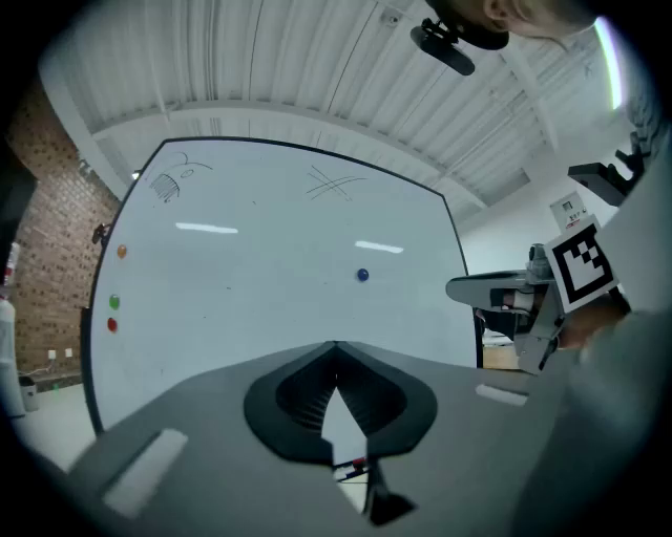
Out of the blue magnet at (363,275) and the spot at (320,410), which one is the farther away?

blue magnet at (363,275)

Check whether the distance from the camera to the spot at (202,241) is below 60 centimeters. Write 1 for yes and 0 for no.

1

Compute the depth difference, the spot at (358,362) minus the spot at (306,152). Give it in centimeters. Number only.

-37.1

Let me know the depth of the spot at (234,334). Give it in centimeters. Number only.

25.1

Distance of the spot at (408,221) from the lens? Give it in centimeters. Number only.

51.0

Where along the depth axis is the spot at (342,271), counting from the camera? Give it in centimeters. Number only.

36.5

